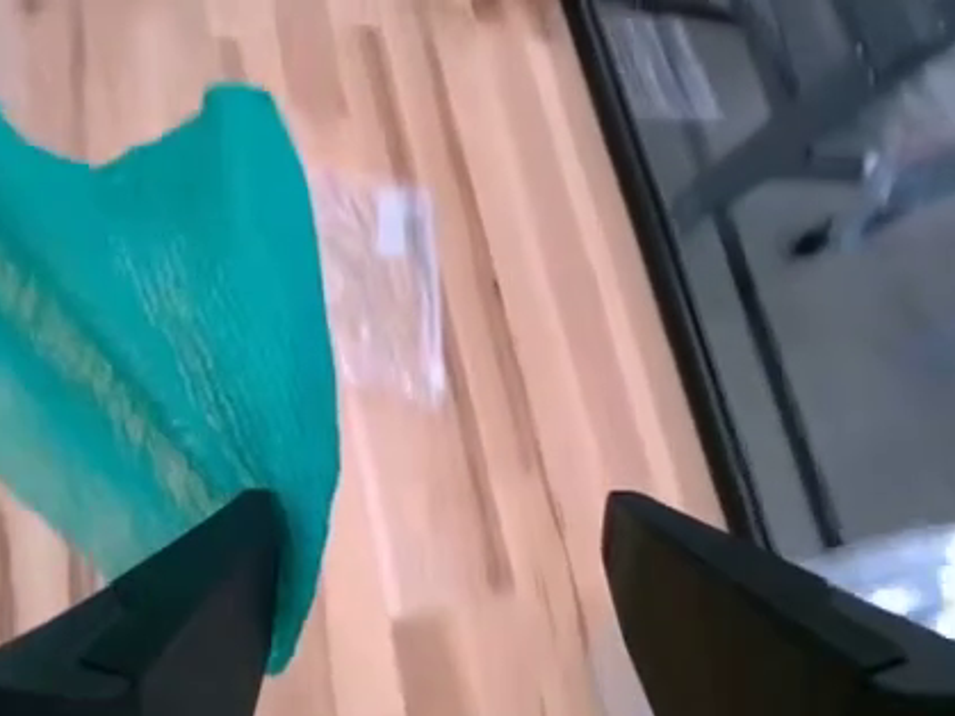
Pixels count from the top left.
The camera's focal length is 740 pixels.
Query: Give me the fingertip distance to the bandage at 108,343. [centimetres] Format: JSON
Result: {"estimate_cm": 6.6}
